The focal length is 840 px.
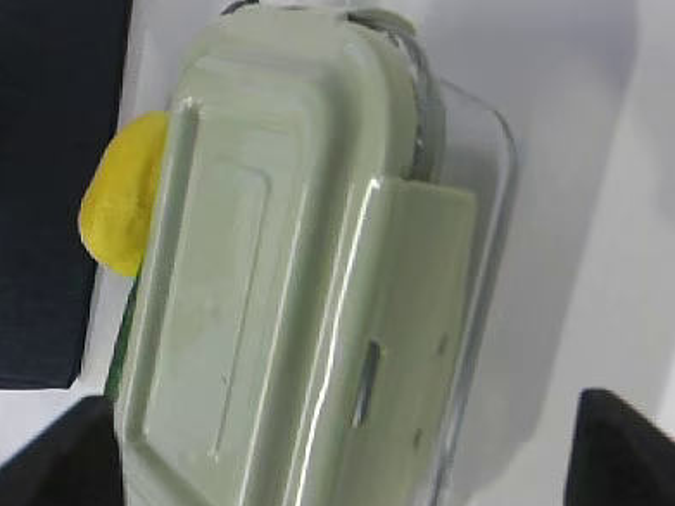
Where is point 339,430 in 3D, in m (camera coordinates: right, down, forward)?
(0.000, 0.036, 0.170)

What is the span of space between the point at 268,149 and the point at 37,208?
0.759 feet

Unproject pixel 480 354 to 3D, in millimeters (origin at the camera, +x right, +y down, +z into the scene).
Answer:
(36, 26, 212)

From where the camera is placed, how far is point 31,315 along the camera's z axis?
39.9cm

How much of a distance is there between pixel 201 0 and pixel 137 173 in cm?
8.9

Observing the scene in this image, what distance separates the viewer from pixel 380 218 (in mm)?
164

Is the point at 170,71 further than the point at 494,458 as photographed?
Yes

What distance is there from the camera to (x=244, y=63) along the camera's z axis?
0.201 metres

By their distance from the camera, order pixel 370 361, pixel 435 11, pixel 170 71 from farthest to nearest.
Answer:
pixel 170 71 → pixel 435 11 → pixel 370 361

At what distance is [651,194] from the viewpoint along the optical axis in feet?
0.579

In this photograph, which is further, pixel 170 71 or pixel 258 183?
pixel 170 71

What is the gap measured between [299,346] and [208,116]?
7.0cm

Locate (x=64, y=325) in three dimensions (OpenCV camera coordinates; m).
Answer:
(-0.131, 0.035, 0.409)

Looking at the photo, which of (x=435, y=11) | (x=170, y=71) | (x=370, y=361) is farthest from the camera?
(x=170, y=71)

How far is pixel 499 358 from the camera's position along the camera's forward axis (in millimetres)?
207

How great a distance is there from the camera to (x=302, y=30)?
18.7cm

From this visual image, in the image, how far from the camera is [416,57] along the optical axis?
17.1cm

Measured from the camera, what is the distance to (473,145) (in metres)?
0.192

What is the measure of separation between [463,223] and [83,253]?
0.276m

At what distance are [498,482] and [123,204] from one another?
0.556 feet

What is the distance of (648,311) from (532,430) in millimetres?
41

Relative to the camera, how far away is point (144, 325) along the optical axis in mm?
231
